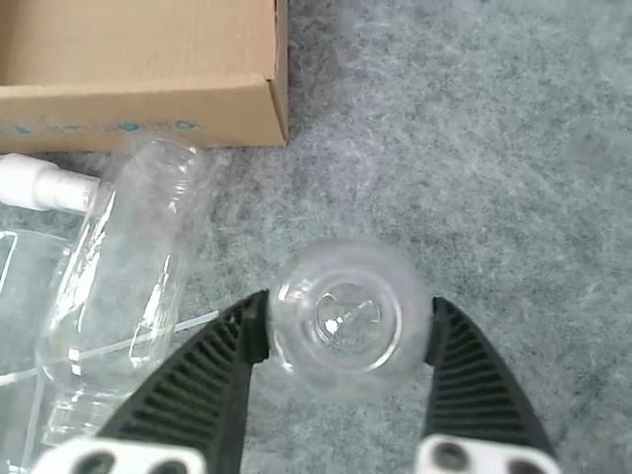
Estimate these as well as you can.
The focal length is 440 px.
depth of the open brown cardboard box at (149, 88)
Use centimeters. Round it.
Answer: around 17 cm
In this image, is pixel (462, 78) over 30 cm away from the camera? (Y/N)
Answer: N
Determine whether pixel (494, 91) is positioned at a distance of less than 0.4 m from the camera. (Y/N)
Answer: Y
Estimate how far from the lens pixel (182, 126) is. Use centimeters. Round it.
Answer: around 19 cm
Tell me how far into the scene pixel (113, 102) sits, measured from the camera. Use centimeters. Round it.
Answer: around 17 cm
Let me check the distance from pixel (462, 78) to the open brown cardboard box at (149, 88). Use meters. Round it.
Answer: around 0.14 m
